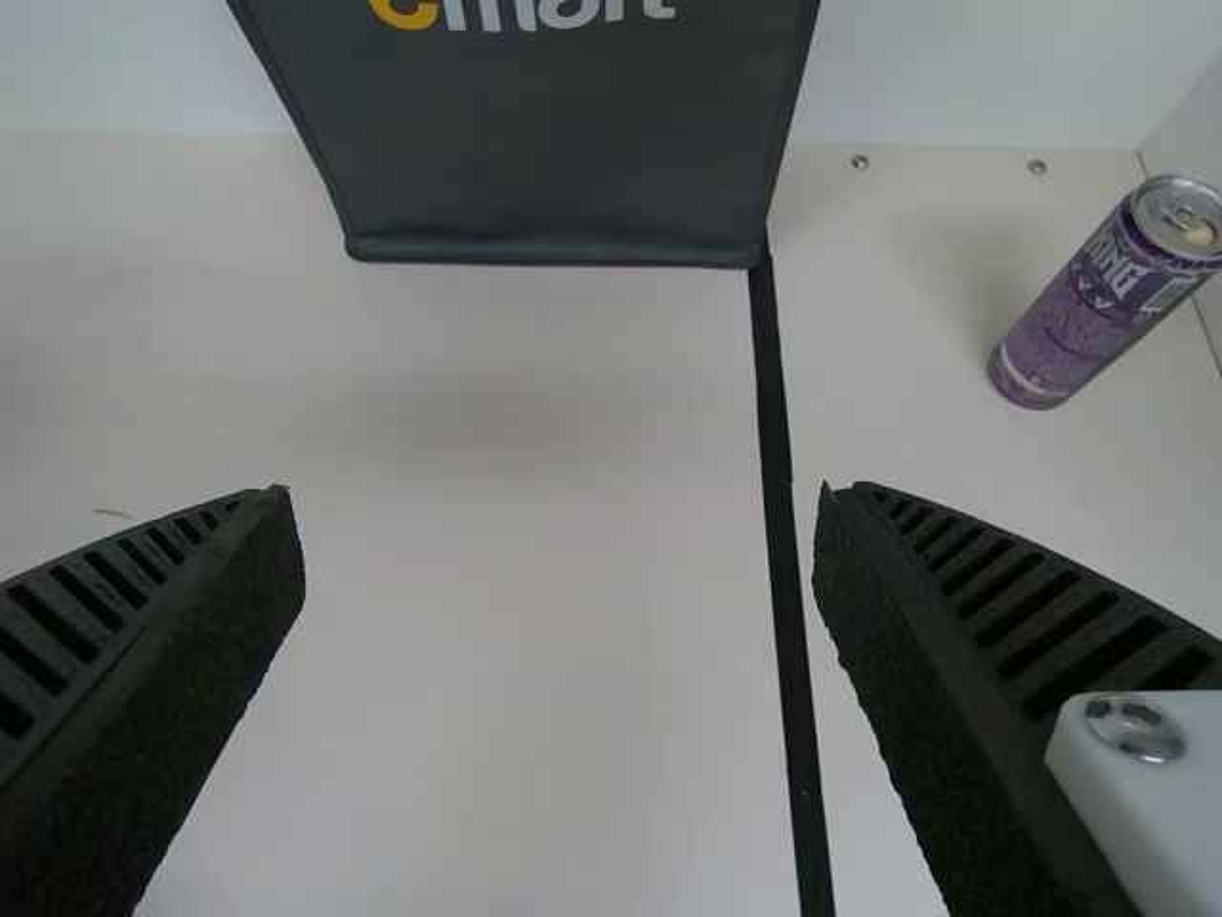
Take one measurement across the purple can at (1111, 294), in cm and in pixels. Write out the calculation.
Actual span: about 5.6 cm
Edge pixels: (1075, 255), (1147, 332)
Span in the image = sqrt((1147 - 1075)^2 + (332 - 255)^2) = 105 px
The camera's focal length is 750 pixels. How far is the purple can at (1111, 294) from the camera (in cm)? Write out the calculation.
Depth = focal length * actual span / span in the image = 750 * 5.6 / 105 = 40.0 cm
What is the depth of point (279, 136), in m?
0.589
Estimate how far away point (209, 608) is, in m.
0.087
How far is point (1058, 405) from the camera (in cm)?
49.4
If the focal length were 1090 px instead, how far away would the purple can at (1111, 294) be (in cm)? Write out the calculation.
Depth = focal length * actual span / span in the image = 1090 * 5.6 / 105 = 58.1 cm
